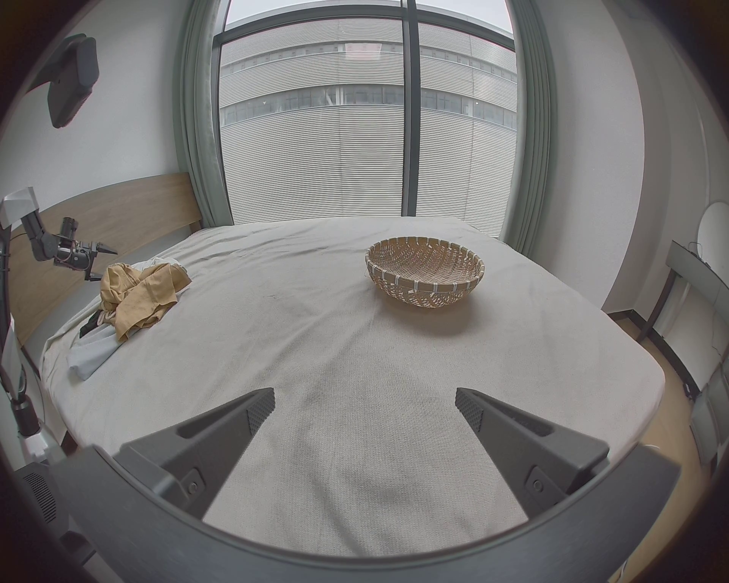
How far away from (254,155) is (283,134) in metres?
0.266

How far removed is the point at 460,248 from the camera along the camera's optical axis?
0.481 meters

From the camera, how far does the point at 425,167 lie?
3.935 feet

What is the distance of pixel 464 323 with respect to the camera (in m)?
0.353

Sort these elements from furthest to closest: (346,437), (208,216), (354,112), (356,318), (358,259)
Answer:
1. (208,216)
2. (354,112)
3. (358,259)
4. (356,318)
5. (346,437)

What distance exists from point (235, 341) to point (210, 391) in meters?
0.111

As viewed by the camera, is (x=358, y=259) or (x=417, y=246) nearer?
(x=417, y=246)

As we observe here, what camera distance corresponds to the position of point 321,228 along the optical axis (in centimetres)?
100.3

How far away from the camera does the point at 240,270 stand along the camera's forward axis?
57.8 centimetres

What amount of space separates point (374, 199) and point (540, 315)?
1.326 metres

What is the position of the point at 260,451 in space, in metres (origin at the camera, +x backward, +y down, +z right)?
(-0.169, 0.182, -0.117)

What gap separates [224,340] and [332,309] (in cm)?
22.4

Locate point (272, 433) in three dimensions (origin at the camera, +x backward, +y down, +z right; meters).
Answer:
(-0.190, 0.168, -0.109)

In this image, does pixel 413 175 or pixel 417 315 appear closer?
pixel 417 315

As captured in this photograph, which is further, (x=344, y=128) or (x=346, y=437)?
(x=344, y=128)

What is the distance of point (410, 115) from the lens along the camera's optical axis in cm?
99.5

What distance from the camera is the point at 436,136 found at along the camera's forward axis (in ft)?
3.556

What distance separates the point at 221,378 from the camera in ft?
0.829

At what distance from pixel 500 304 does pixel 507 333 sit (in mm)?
106

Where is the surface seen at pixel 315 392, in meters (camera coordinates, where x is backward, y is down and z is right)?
(-0.240, 0.132, -0.064)

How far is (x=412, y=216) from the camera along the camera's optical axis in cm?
129.3

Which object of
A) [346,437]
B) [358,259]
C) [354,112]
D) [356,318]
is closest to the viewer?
[346,437]

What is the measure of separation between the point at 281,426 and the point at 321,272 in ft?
1.355
